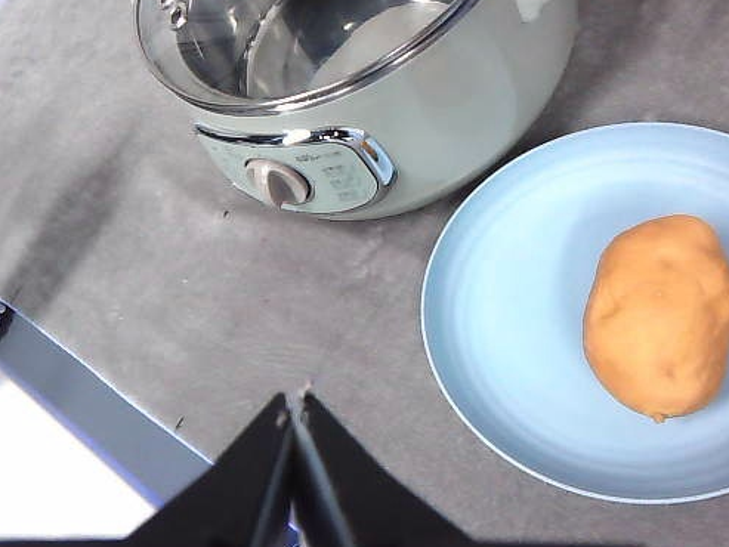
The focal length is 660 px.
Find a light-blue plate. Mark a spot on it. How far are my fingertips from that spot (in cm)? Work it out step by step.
Where the fingertips would meet: pixel (293, 410), depth ≈ 13.4 cm
Light-blue plate: pixel (510, 269), depth ≈ 38.8 cm
Ahead = object depth - fingertip depth = 38.8 - 13.4 = 25.4 cm
Right of the fingertips ≈ 12.6 cm
Down from the fingertips ≈ -3.3 cm
Total distance = √(ahead² + right² + down²) = √(25.4² + 12.6² + (-3.3)²) = 28.5 cm
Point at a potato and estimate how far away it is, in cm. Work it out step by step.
Position in the image: (661, 302)
Opposite edges: (642, 412), (679, 215)
Size in pixels = √((679 - 642)² + (412 - 215)²) = 200 px
Real size ≈ 9.2 cm
Depth = focal length × real size / size in pixels = 660 × 9.2 / 200 = 30.4 cm
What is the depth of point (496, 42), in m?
0.333
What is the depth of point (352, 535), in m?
0.080
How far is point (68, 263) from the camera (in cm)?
56.9
